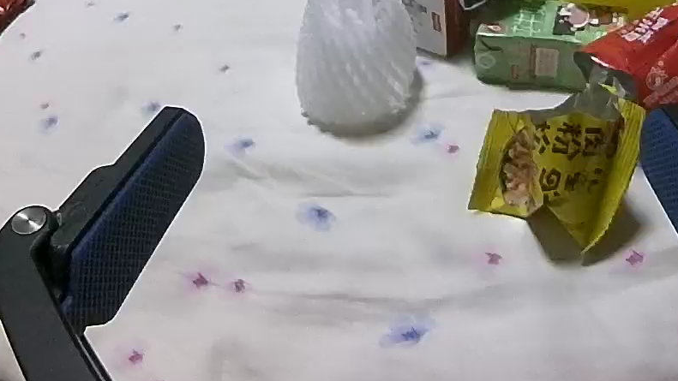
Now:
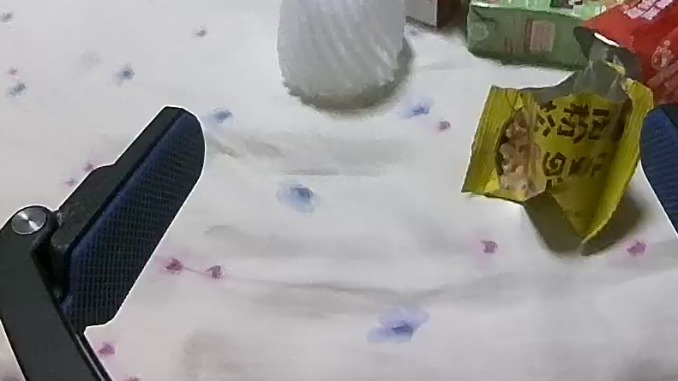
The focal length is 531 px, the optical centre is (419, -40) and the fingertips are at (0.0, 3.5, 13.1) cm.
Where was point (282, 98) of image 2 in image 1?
[301, 127]
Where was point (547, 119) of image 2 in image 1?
[542, 138]
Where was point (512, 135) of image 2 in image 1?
[514, 155]
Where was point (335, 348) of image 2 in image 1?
[347, 353]
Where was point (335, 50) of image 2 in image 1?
[350, 81]
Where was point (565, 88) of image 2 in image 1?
[562, 110]
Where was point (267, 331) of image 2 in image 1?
[285, 338]
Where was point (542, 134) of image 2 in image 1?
[538, 152]
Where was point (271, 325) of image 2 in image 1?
[288, 333]
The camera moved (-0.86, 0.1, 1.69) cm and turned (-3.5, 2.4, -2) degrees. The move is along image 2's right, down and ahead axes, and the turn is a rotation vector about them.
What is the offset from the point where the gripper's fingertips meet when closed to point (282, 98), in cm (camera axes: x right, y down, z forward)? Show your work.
In image 1: (301, 127)
Lens distortion: small
With the camera's turn undone = (301, 127) rotated by (3.5, -2.4, 2) degrees = (274, 89)
Disparity in y = 89 - 98 = -9 px, too small to triangulate
Estimated depth: about 24.9 cm
Right of the camera: about -6.7 cm
Down from the camera: about 6.8 cm
Offset = (right, down, depth) - fingertips = (-6.7, 6.8, 24.9) - (0.0, 3.5, 13.1) = (-6.7, 3.3, 11.8) cm
Between the fingers? no
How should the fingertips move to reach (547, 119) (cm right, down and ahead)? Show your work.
In image 1: (542, 138)
Lens distortion: small
With the camera's turn undone = (542, 138) rotated by (3.5, -2.4, 2) degrees = (511, 105)
Disparity in x = 511 - 547 = -36 px
Pixels from centre = 511 - 419 = 92 px
Depth = (focal length * move right - pixels from centre * move ahead) / disparity = (531 * (-0.86) - 92 * 1.69) / (-36) = (-456.66 - 155.48) / (-36) = -612.14 / (-36) = 17.0 cm
Right of the camera: about 4.3 cm
Down from the camera: about 5.4 cm
Offset = (right, down, depth) - fingertips = (4.3, 5.4, 17.0) - (0.0, 3.5, 13.1) = (4.3, 1.9, 3.9) cm
Between the fingers? no
